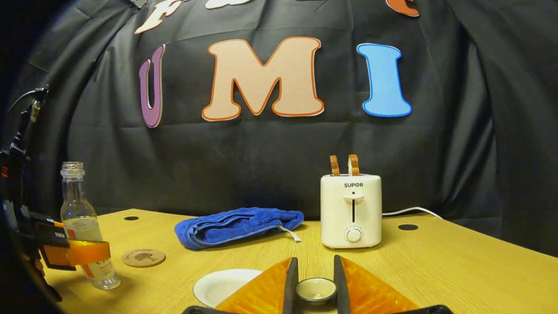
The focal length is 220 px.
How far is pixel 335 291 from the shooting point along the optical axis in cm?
9.5

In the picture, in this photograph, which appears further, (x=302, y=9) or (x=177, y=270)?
(x=302, y=9)

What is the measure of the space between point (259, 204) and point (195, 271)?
1.346 ft

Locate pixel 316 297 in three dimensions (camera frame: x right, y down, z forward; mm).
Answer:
(17, 89, 95)

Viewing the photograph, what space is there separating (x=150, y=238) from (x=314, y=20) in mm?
968

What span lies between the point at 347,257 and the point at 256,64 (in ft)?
2.253

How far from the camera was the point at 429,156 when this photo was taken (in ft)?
1.924

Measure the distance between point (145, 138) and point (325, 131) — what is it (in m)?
0.630

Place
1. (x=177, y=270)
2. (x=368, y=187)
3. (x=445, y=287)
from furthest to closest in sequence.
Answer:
(x=368, y=187)
(x=177, y=270)
(x=445, y=287)

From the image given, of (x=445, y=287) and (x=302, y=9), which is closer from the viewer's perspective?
(x=445, y=287)

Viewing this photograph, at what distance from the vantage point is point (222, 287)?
0.187m

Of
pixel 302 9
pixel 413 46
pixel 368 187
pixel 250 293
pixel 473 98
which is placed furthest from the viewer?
pixel 302 9

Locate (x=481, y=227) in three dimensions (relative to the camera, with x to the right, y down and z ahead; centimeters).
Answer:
(72.0, 28.8, 47.1)

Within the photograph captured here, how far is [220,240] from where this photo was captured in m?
0.440

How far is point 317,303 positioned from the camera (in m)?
0.088

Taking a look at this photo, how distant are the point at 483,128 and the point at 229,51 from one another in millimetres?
965

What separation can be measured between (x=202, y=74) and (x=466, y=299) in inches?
35.75

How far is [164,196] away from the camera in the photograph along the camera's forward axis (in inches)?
27.70

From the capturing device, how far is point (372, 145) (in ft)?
2.094

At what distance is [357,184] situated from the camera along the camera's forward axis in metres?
0.412

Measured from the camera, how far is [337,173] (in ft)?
1.684

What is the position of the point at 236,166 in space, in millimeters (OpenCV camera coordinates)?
(-139, 34, 687)

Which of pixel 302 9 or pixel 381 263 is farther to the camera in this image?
pixel 302 9
